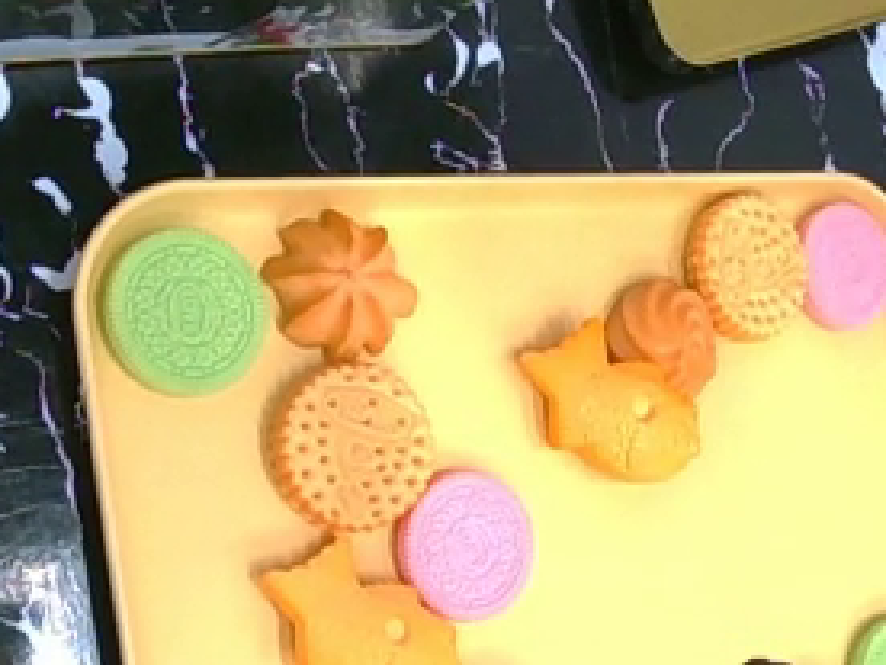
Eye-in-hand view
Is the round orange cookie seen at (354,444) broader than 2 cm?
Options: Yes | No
Yes
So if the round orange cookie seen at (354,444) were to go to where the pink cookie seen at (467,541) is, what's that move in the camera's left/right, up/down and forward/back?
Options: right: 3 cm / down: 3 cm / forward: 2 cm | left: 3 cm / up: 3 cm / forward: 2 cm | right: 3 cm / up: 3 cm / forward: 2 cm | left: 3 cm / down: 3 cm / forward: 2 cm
right: 3 cm / down: 3 cm / forward: 2 cm
